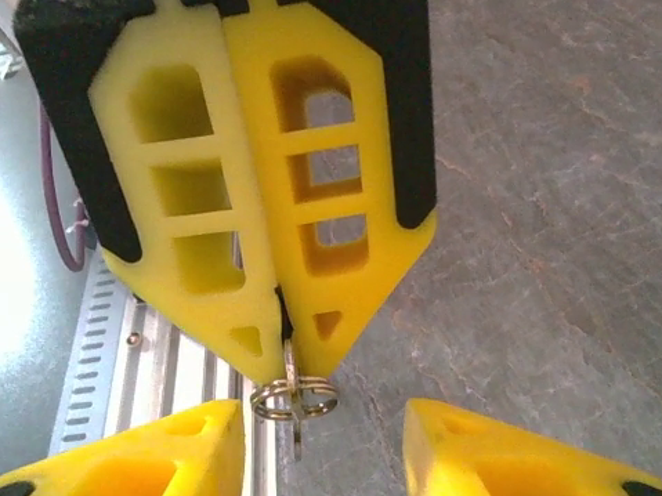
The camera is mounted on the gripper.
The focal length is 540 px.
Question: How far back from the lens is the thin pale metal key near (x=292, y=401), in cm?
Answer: 9.0

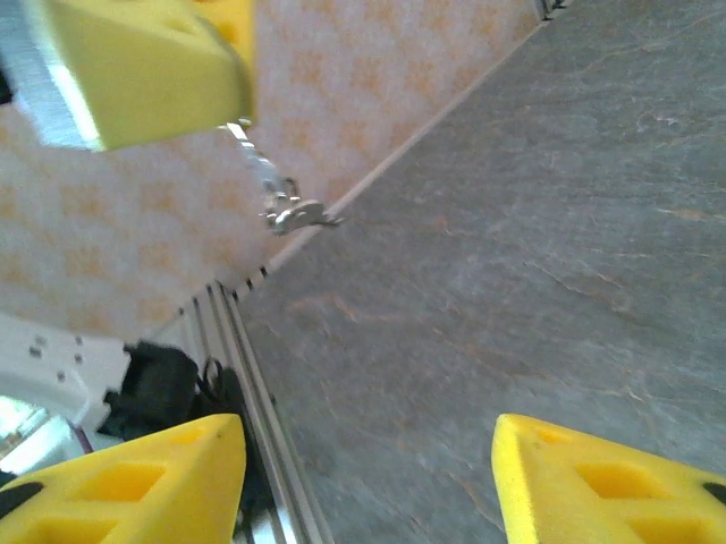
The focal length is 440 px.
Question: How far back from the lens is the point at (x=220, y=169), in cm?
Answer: 65.4

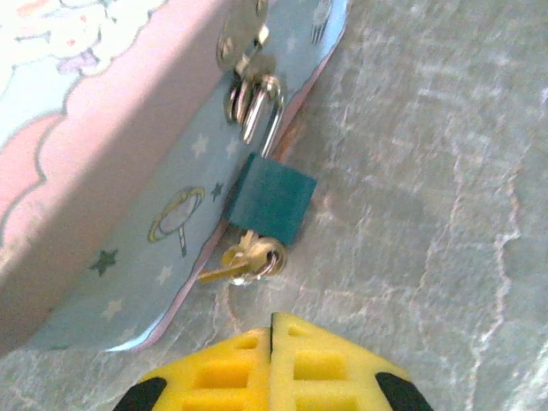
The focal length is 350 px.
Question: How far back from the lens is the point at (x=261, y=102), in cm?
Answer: 10.0

